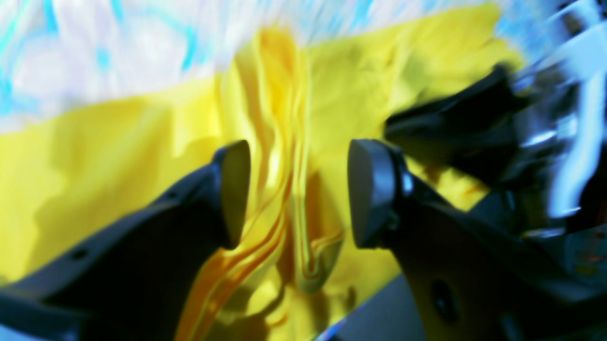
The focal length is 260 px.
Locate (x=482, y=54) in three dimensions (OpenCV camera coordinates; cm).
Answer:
(21.0, -14.3, 30.8)

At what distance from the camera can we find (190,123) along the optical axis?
0.157 m

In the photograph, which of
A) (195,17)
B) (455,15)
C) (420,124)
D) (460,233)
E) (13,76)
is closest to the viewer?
(460,233)

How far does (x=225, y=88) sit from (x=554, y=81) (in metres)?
0.215

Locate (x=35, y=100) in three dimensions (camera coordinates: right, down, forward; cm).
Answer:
(-13.1, -3.5, 12.1)

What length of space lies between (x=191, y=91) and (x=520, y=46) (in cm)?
44.3

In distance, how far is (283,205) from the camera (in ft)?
0.584

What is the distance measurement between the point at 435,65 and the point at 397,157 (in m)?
0.232

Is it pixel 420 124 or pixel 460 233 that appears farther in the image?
pixel 420 124

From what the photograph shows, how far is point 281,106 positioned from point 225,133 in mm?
43

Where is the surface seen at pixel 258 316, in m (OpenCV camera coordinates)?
(-0.033, 0.093, 0.166)

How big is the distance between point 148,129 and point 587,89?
26.5 centimetres

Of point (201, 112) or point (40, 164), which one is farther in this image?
point (201, 112)

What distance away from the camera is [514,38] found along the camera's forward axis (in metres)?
0.352

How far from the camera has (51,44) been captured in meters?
0.124

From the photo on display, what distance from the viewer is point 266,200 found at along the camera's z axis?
6.89 inches

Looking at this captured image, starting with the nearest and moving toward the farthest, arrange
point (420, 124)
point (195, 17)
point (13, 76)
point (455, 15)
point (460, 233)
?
point (460, 233)
point (13, 76)
point (195, 17)
point (420, 124)
point (455, 15)

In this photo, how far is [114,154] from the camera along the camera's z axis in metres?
0.137

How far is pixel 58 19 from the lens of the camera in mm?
125

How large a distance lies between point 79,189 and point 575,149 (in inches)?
11.32

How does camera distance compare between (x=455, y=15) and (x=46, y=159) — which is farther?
(x=455, y=15)

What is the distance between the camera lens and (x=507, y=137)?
6.73 inches

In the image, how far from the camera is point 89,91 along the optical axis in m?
0.132
